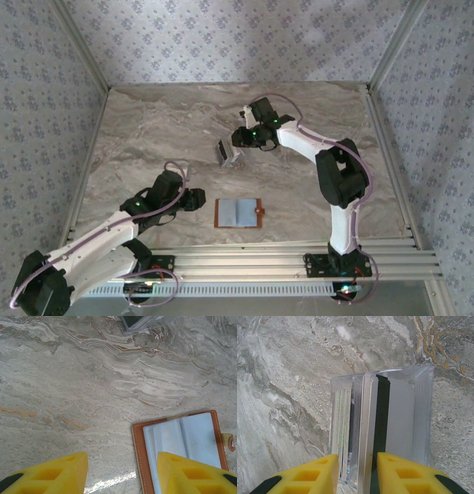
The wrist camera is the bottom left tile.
Operator: How far should the hand move laterally to line up with the card holder near (x=185, y=442)?
Robot: Estimate: 3.5 inches to the right.
Operator: how far forward must the claw go to be level with the card holder near (x=185, y=442)
Robot: Approx. 3.7 inches.
